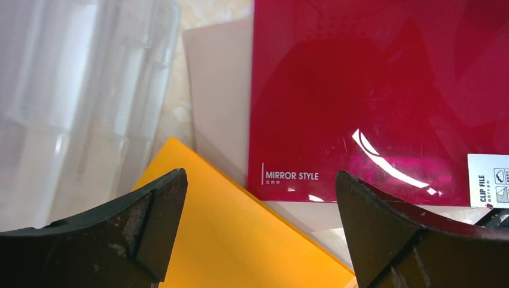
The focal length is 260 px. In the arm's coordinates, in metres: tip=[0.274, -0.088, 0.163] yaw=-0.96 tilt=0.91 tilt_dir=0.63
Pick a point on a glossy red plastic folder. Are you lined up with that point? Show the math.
Glossy red plastic folder: at (380, 91)
Spot straight below the gripper: (262, 168)
Error right in the image: about 0.126 m
Error up in the image: about 0.081 m
Image right, in the arm's axes = (cos(yaw), sin(yaw)) = (cos(-0.96), sin(-0.96)) = (0.574, -0.819)
Image up, in the arm's axes = (-sin(yaw), cos(yaw)) = (0.819, 0.574)
Move = error right * image right + error up * image up = 0.126 * (0.574, -0.819) + 0.081 * (0.819, 0.574) = (0.139, -0.057) m
Goal = tip + move = (0.274, -0.088) + (0.139, -0.057) = (0.413, -0.145) m
Distance to move = sqrt(0.139^2 + (-0.057)^2) = 0.150 m
Lined up (within 0.02 m)? 0.150 >= 0.02, so no
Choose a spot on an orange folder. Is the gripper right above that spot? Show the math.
Orange folder: at (240, 248)
Spot straight below the gripper: (262, 168)
Error right in the image: about -0.021 m
Error up in the image: about -0.079 m
Image right, in the arm's axes = (cos(yaw), sin(yaw)) = (cos(-0.96), sin(-0.96)) = (0.574, -0.819)
Image up, in the arm's axes = (-sin(yaw), cos(yaw)) = (0.819, 0.574)
Move = error right * image right + error up * image up = -0.021 * (0.574, -0.819) + (-0.079) * (0.819, 0.574) = (-0.077, -0.028) m
Goal = tip + move = (0.274, -0.088) + (-0.077, -0.028) = (0.197, -0.116) m
Distance to move = sqrt((-0.077)^2 + (-0.028)^2) = 0.082 m
Lined up (within 0.02 m)? 0.082 >= 0.02, so no
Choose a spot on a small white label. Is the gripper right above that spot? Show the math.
Small white label: at (488, 166)
Spot straight below the gripper: (262, 168)
Error right in the image: about 0.229 m
Error up in the image: about 0.001 m
Image right, in the arm's axes = (cos(yaw), sin(yaw)) = (cos(-0.96), sin(-0.96)) = (0.574, -0.819)
Image up, in the arm's axes = (-sin(yaw), cos(yaw)) = (0.819, 0.574)
Move = error right * image right + error up * image up = 0.229 * (0.574, -0.819) + 0.001 * (0.819, 0.574) = (0.132, -0.187) m
Goal = tip + move = (0.274, -0.088) + (0.132, -0.187) = (0.406, -0.275) m
Distance to move = sqrt(0.132^2 + (-0.187)^2) = 0.229 m
Lined up (within 0.02 m)? 0.229 >= 0.02, so no
